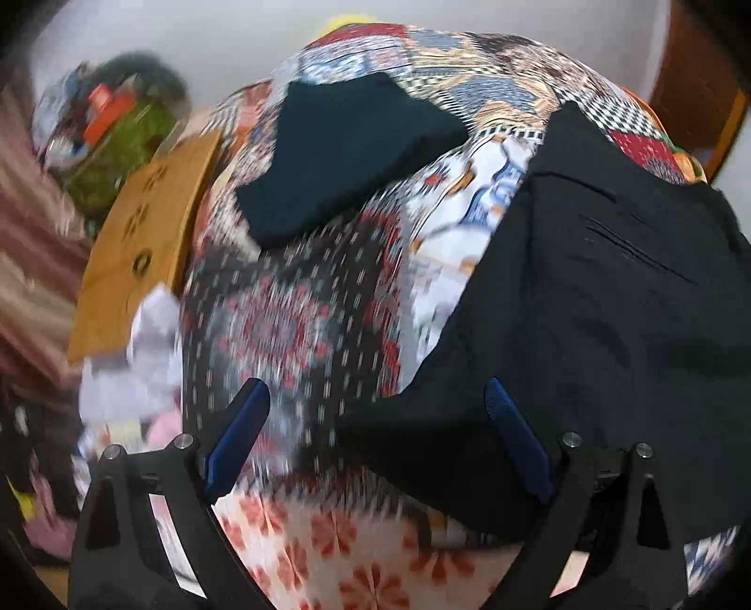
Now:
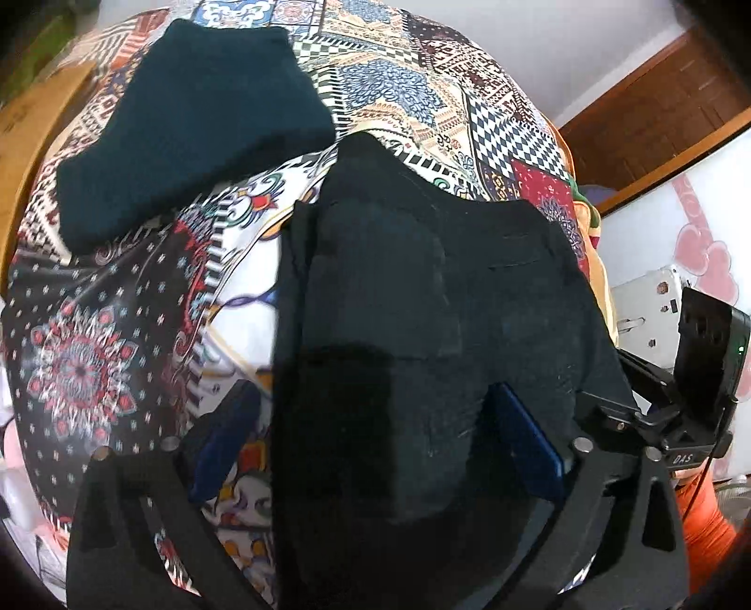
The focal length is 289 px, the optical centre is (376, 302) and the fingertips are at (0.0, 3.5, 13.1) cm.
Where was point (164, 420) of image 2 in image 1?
[366, 347]
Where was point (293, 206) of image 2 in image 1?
[464, 174]
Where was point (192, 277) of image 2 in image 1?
[386, 238]
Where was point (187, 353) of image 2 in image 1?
[394, 279]
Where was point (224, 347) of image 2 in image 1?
[432, 256]
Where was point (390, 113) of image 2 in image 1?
[500, 108]
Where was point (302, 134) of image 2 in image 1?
[444, 135]
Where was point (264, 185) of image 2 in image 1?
[430, 171]
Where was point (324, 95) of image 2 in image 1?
[445, 110]
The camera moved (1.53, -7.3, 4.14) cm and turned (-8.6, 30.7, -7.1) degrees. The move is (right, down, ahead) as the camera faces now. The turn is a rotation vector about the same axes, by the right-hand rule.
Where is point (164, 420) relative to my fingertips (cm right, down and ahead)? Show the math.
Match in image 1: (366, 347)
Lens distortion: too large to triangulate
Estimated depth ≈ 12.6 cm
Right of the camera ≈ -12.5 cm
Down from the camera ≈ 6.9 cm
From the fingertips = (right, down, depth) - fingertips = (-12.5, 6.9, 12.6) - (0.0, 3.5, 13.1) = (-12.5, 3.4, -0.5) cm
Between the fingers? no
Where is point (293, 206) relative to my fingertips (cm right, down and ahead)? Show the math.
Match in image 1: (464, 174)
Lens distortion: too large to triangulate
Estimated depth ≈ 14.1 cm
Right of the camera ≈ -4.4 cm
Down from the camera ≈ -5.0 cm
From the fingertips = (right, down, depth) - fingertips = (-4.4, -5.0, 14.1) - (0.0, 3.5, 13.1) = (-4.4, -8.5, 1.0) cm
Between the fingers? no
